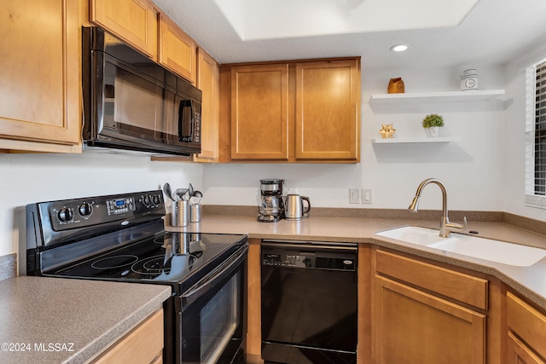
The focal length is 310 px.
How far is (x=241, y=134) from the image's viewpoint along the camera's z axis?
224 centimetres

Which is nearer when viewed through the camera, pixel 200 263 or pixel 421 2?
pixel 200 263

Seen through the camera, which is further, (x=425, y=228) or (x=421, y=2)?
(x=425, y=228)

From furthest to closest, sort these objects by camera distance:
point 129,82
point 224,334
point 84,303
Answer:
point 224,334
point 129,82
point 84,303

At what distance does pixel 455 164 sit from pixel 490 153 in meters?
0.25

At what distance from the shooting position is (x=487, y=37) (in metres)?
1.77

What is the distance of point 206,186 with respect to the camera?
2615 mm

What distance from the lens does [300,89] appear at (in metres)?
2.15

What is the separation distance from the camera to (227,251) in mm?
1485

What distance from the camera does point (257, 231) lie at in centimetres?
187

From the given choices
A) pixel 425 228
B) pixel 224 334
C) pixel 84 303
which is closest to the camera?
pixel 84 303

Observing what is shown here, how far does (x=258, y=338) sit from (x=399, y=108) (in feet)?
6.21

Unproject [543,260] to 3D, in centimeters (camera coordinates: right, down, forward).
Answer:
(115, 33, 130)

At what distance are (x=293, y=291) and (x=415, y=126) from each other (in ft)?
4.98

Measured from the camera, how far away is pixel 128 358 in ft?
2.67

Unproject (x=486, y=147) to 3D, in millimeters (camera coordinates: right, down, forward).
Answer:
(1554, -248, 2225)

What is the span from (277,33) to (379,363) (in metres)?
1.99

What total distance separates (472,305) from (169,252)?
1.36m

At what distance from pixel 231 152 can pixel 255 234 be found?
27.9 inches

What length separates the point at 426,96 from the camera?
2.08m

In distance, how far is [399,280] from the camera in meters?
1.61

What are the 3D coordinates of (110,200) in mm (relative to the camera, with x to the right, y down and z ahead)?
(-774, 89, 1457)

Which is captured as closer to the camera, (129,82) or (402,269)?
(129,82)
